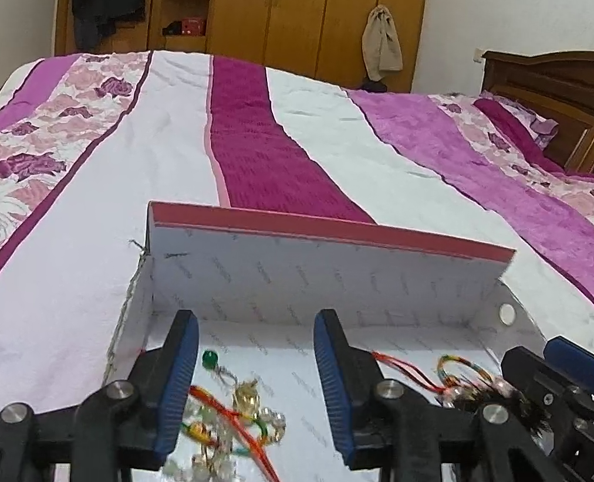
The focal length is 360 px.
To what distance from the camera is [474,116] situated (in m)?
1.27

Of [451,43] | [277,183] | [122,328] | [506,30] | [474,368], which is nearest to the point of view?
[122,328]

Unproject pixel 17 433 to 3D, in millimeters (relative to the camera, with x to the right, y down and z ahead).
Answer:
(-58, 42, 51)

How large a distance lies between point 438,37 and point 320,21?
86.1cm

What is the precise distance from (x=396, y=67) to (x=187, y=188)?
2.48 metres

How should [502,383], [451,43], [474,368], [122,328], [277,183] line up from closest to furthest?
[122,328]
[502,383]
[474,368]
[277,183]
[451,43]

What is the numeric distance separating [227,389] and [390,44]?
2688mm

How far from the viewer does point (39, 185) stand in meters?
0.34

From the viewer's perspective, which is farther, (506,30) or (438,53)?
(438,53)

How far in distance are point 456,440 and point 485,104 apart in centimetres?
169.4

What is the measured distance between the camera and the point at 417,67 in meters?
2.44

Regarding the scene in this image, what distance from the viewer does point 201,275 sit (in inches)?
8.70

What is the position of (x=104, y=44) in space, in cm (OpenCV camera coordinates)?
(-150.0, -159.3, 227.8)

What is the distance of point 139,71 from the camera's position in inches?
35.66

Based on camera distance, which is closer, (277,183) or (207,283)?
(207,283)

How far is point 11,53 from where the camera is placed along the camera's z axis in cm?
159.1

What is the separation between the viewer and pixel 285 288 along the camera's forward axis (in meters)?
0.24

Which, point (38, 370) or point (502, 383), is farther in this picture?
point (502, 383)

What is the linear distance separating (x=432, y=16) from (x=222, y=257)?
278.3 centimetres

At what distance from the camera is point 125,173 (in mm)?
421

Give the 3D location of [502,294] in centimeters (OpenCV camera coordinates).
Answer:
(16.8, 4.3, 25.8)

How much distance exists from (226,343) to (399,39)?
2.77 m

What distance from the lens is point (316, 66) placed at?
7.676ft
